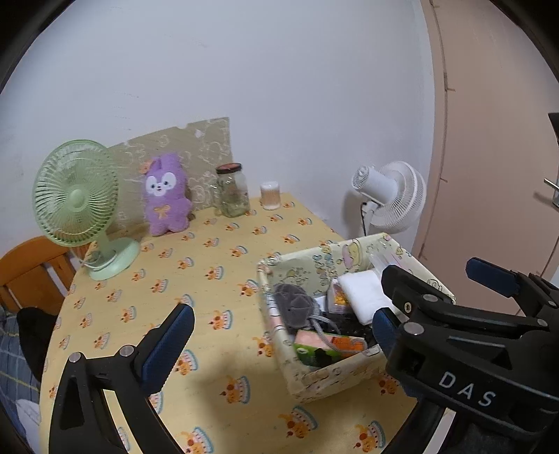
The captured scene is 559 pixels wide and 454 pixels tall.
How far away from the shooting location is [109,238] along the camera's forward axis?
53.3 cm

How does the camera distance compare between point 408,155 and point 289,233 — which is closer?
point 289,233

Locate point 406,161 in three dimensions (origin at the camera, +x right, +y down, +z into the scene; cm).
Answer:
(63.8, -42.5, 91.4)

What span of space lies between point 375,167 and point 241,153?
59.5 centimetres

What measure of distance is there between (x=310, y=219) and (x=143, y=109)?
58.7 cm

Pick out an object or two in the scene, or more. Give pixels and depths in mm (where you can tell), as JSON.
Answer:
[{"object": "purple plush rabbit", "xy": [166, 196], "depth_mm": 502}, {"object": "braided grey cord", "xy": [322, 333]}, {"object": "lidded glass jar", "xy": [231, 190]}, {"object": "pale green desk fan", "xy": [82, 206]}]

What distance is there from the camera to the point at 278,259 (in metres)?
0.26

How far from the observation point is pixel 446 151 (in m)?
0.81

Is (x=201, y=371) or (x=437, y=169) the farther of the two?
(x=437, y=169)

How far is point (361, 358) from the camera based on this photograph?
14.7cm

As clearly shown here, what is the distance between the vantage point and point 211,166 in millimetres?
612

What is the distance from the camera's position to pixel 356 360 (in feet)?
0.48

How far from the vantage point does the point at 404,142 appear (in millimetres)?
851

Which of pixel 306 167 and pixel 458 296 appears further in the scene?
pixel 458 296

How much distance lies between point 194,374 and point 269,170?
2.069ft

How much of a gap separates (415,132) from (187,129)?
1.05 metres

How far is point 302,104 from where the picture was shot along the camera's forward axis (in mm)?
610

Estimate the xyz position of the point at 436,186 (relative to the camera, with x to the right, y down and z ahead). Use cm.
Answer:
(86.4, -32.2, 94.2)
